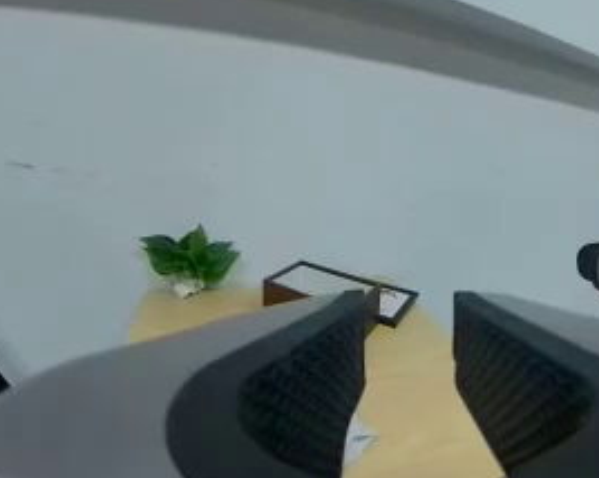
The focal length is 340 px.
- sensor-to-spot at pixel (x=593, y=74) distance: 893 mm.
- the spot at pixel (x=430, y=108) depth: 833 mm.
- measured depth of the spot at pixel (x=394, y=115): 825 mm.
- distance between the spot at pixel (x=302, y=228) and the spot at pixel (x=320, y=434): 779 mm.
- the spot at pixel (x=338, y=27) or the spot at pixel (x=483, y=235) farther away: The spot at pixel (x=483, y=235).
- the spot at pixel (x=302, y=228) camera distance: 884 mm.
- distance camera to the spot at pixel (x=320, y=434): 111 mm.
